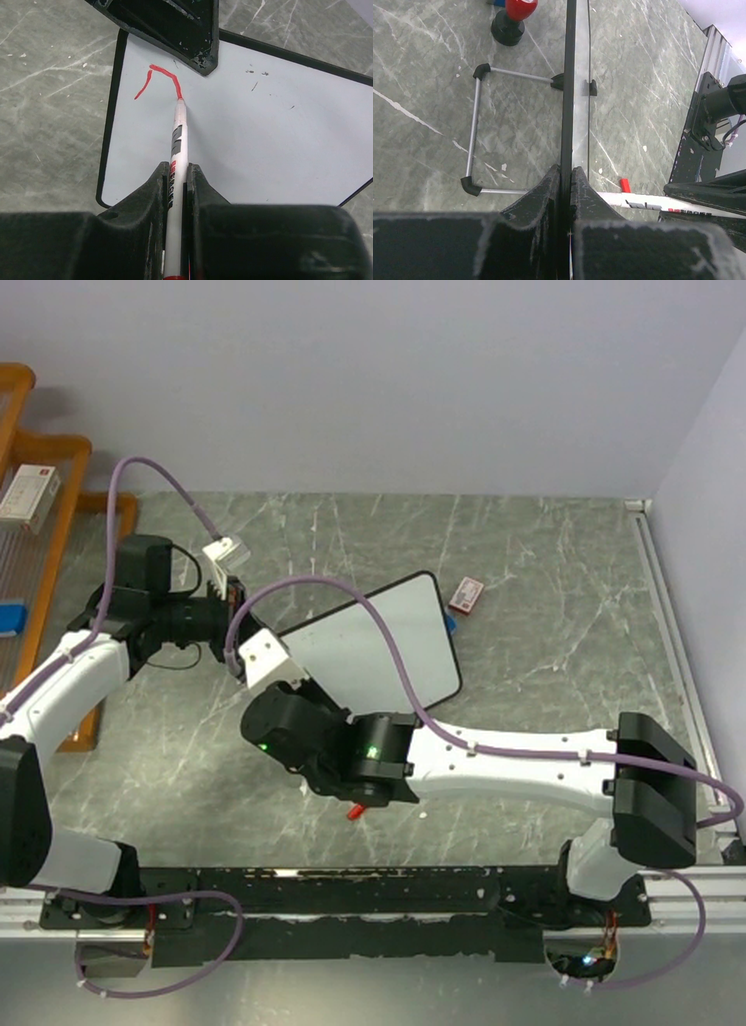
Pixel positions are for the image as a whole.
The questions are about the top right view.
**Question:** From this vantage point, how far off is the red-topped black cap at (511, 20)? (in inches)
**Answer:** 12.6 inches

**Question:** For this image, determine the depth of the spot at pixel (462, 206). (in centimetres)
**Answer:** 27.3 centimetres

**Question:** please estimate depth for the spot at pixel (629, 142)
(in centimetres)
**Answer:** 40.9 centimetres

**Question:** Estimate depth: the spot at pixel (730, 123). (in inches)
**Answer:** 21.8 inches

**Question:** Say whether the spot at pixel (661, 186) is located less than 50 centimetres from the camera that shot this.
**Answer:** yep

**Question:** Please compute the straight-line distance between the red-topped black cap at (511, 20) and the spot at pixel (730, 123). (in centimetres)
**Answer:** 52.5 centimetres

